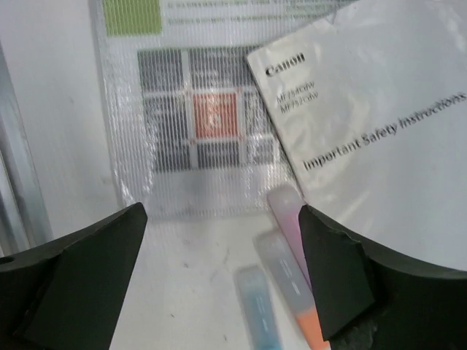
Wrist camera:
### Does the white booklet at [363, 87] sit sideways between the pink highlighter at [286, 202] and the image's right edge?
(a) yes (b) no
a

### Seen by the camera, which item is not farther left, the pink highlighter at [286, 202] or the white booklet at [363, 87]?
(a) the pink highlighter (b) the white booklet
b

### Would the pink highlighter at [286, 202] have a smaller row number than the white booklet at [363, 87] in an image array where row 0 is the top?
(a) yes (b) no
b

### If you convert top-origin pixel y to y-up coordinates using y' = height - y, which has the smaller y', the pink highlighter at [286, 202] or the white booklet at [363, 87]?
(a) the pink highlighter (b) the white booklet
a

